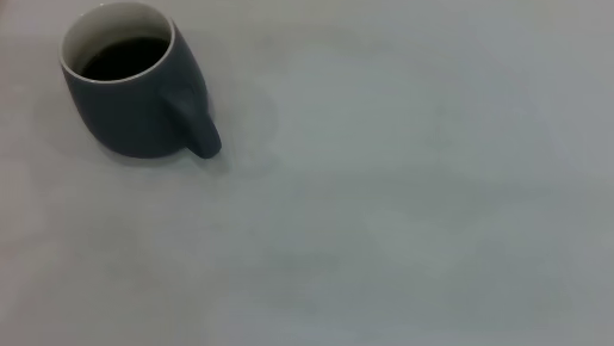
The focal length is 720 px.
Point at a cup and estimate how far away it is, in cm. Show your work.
Location: (147, 49)
Edge pixels: (104, 5), (165, 156)
Size in the image = √((165 - 104)² + (156 - 5)²) = 163 px
Real size ≈ 11.7 cm
Distance = focal length × real size / size in the image = 720 × 11.7 / 163 = 51.7 cm
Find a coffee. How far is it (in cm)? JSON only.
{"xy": [123, 60], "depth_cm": 54.5}
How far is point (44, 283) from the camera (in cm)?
52.4
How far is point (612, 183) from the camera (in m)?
0.566
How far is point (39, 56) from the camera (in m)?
0.629
